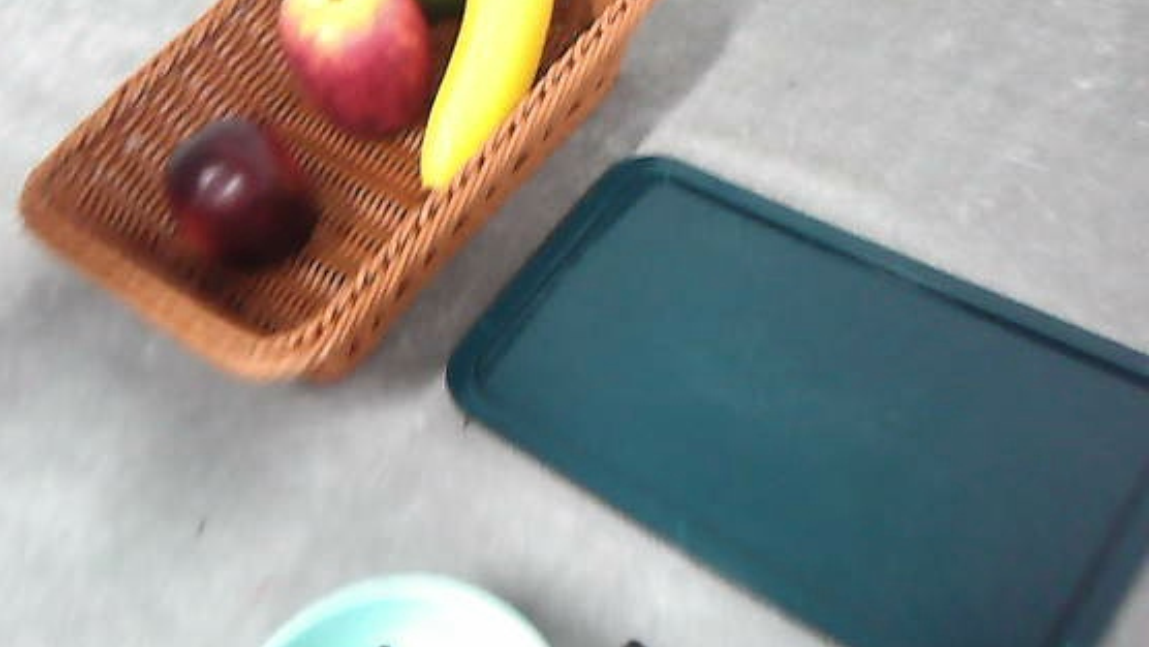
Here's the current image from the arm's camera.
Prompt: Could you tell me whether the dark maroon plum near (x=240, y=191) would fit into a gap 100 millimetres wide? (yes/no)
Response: Yes.

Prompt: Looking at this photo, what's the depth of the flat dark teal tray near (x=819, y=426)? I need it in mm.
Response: 370 millimetres.

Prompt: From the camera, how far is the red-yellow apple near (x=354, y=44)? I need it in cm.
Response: 42.7 centimetres from the camera.

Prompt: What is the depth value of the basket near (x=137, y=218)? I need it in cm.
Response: 46.4 centimetres from the camera.

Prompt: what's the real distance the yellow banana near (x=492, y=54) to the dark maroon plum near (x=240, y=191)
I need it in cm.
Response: approx 12.8 centimetres

